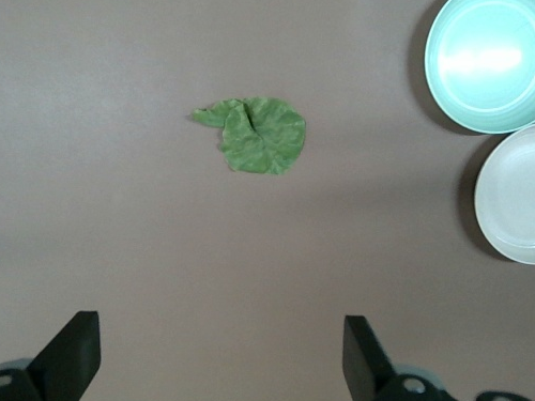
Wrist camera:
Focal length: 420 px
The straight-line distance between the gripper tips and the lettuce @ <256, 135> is 40.0 cm.
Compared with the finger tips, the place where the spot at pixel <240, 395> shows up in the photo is lower.
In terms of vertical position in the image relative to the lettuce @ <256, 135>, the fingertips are further down.
